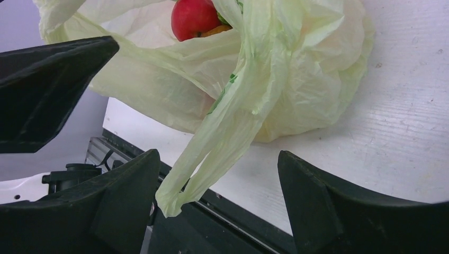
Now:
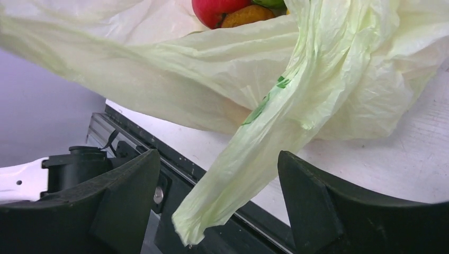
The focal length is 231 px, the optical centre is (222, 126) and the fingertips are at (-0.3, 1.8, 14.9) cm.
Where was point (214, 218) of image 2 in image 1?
[189, 195]
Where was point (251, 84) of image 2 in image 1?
[219, 81]
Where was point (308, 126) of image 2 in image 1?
[256, 112]
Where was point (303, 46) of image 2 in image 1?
[244, 50]
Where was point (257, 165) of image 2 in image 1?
[222, 150]
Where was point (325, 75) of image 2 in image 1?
[265, 71]
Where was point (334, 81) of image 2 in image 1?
[270, 75]
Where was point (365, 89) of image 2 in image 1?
[294, 78]
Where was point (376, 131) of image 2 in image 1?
[319, 118]
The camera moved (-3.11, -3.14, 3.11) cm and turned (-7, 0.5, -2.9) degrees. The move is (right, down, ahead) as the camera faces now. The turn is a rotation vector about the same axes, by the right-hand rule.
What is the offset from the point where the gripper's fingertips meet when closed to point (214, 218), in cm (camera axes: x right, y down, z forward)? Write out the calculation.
Same point in image 1: (189, 195)
Lens distortion: small
Without the rotation = (189, 195) rotated by (7, -0.5, 2.9) degrees = (185, 164)
Parallax in y = 164 - 218 = -54 px
Pixels from centre = 164 - 126 = 38 px
Depth = (focal length * move down - pixels from centre * move ahead) / parallax = (231 * (-3.14) - 38 * 3.11) / (-54) = (-725.34 - 118.18) / (-54) = -843.52 / (-54) = 15.6 cm
Right of the camera = (x - centre x) * depth / focal length = (214 - 222) * 15.6 / 231 = -0.5 cm
Down from the camera = (y - centre y) * depth / focal length = (218 - 126) * 15.6 / 231 = 6.2 cm
From the fingertips = (right, down, depth) - fingertips = (-0.5, 6.2, 15.6) - (-0.3, 1.8, 14.9) = (-0.2, 4.4, 0.7) cm
Would the fingertips close on that exact spot? no
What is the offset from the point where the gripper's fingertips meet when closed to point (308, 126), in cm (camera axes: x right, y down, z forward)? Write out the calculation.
Same point in image 1: (256, 112)
Lens distortion: small
Without the rotation = (256, 112) rotated by (7, -0.5, 2.9) degrees = (256, 85)
Parallax in x = 256 - 308 = -52 px
Pixels from centre = 256 - 222 = 34 px
Depth = (focal length * move right - pixels from centre * move ahead) / parallax = (231 * (-3.11) - 34 * 3.11) / (-52) = (-718.41 - 105.74) / (-52) = -824.15 / (-52) = 15.8 cm
Right of the camera = (x - centre x) * depth / focal length = (308 - 222) * 15.8 / 231 = 5.9 cm
Down from the camera = (y - centre y) * depth / focal length = (126 - 126) * 15.8 / 231 = 0.0 cm
From the fingertips = (right, down, depth) - fingertips = (5.9, 0.0, 15.8) - (-0.3, 1.8, 14.9) = (6.2, -1.8, 0.9) cm
Would the fingertips close on that exact spot? no
